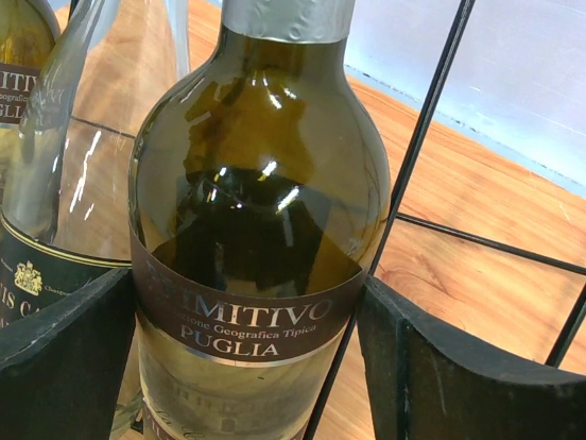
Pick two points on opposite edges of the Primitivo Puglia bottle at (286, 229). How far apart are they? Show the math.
Real span: about 6.4 cm
Edge pixels: (132, 229), (381, 229)
Apparent span = 381 - 132 = 249 px
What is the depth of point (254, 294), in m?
0.11
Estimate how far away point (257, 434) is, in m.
0.14
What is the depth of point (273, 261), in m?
0.10
